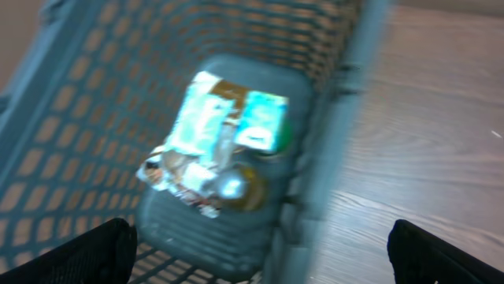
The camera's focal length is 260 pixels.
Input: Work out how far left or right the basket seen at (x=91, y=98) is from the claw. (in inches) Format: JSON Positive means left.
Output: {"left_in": 7.5}
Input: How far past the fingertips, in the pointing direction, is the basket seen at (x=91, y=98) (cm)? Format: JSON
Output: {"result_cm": 22.0}
